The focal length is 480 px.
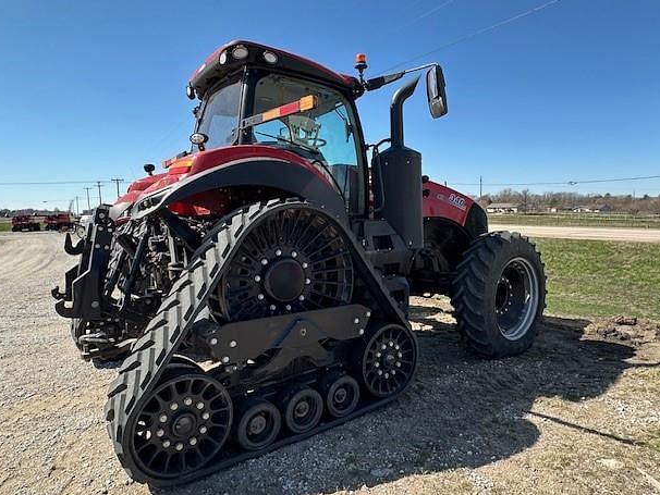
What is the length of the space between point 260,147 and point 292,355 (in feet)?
4.76

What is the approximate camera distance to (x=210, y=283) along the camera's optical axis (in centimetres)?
279

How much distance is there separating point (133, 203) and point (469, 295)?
126 inches

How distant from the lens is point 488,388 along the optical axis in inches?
164

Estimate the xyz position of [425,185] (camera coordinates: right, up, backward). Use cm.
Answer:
(104, 68, -521)

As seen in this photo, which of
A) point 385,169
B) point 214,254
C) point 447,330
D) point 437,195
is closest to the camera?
point 214,254

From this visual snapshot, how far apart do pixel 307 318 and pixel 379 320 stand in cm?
78

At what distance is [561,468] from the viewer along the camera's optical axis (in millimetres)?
2859

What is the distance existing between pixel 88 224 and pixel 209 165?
5.14ft

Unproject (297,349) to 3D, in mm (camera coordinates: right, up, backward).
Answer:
(-215, -687, -3223)

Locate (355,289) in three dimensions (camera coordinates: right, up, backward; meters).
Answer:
(0.20, -0.33, -3.78)

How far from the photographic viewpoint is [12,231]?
42.3 metres

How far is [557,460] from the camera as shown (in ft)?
9.66

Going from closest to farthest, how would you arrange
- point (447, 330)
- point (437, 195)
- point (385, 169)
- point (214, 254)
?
point (214, 254)
point (385, 169)
point (437, 195)
point (447, 330)

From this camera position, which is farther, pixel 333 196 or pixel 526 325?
pixel 526 325

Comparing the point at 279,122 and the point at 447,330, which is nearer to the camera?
the point at 279,122

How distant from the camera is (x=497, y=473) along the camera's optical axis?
9.28ft

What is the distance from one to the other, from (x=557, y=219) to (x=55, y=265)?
131ft

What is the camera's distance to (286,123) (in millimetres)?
3971

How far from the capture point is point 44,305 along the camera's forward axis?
858 centimetres

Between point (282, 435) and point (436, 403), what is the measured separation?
4.44 ft

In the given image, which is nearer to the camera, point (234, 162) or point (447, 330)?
point (234, 162)

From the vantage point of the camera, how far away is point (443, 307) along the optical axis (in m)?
7.89
